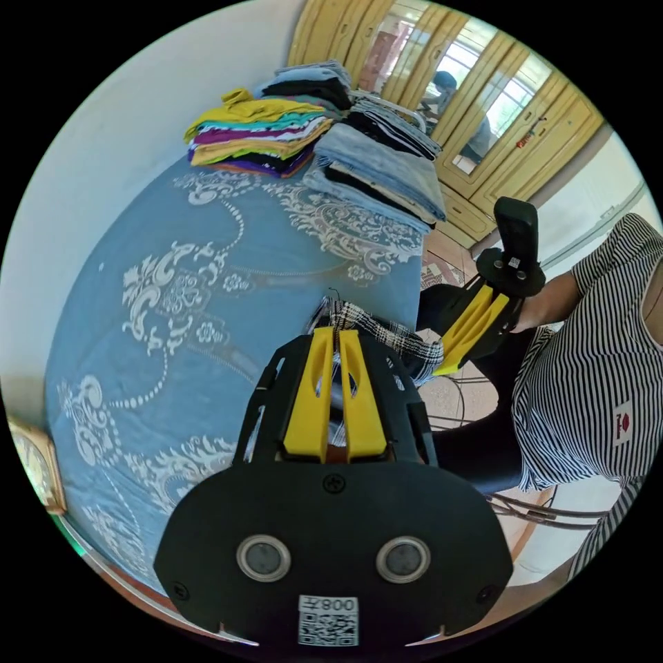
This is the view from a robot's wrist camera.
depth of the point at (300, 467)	5 centimetres
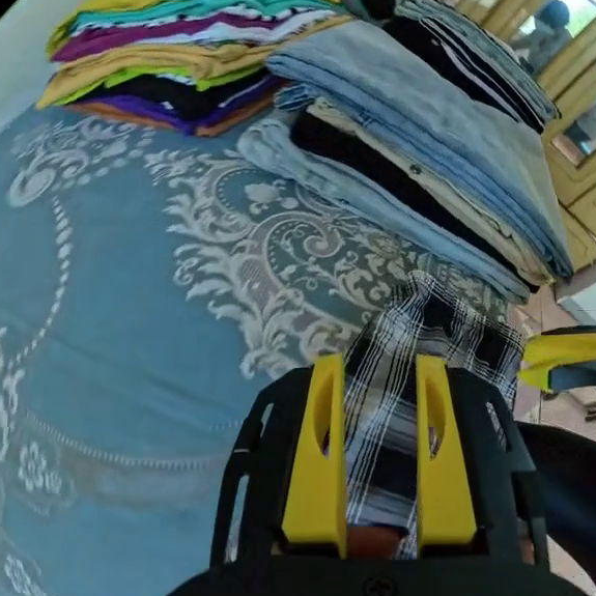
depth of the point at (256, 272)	28 centimetres
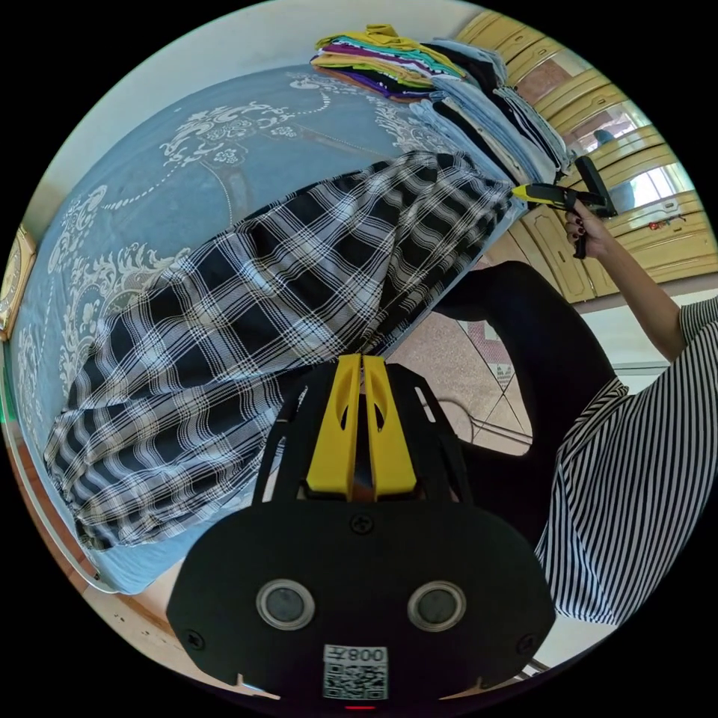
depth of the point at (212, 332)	19 centimetres
